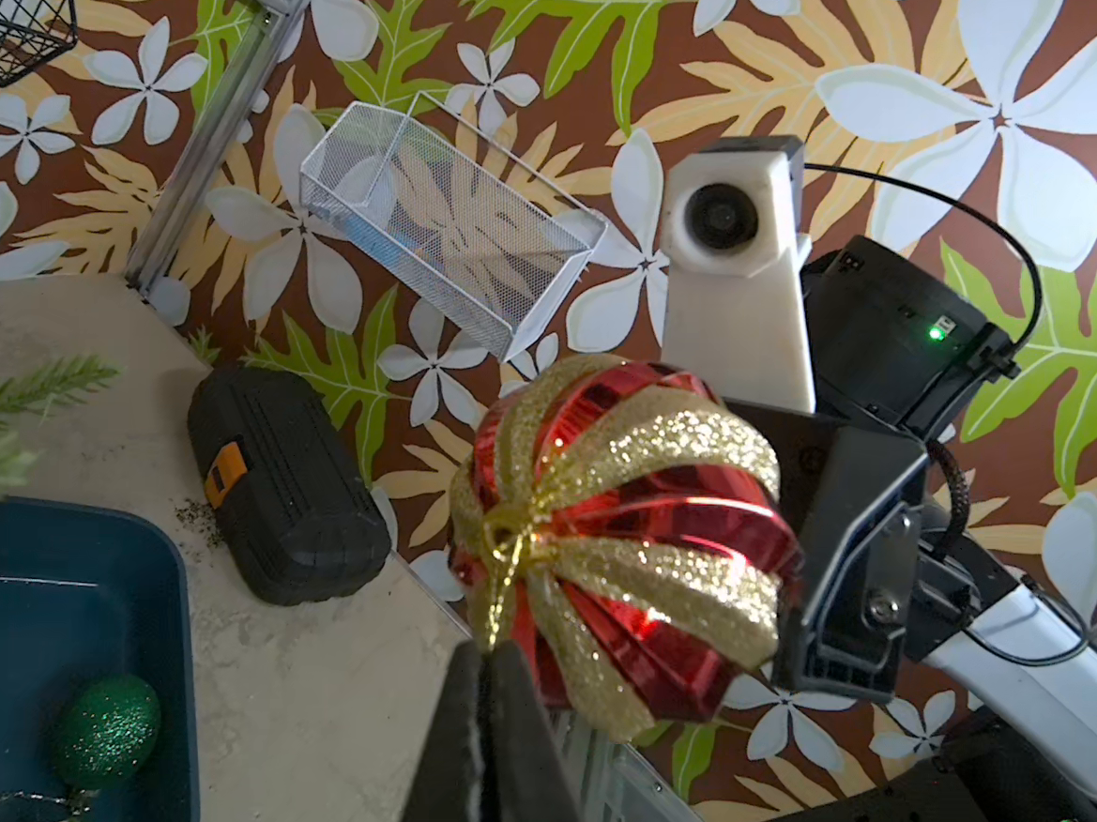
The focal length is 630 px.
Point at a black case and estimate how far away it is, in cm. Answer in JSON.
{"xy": [297, 516], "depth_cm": 57.8}
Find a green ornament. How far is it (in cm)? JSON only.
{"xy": [104, 736], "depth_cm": 37.3}
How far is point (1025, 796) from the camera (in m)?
0.352
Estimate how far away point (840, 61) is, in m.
0.580
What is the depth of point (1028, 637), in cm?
28.0
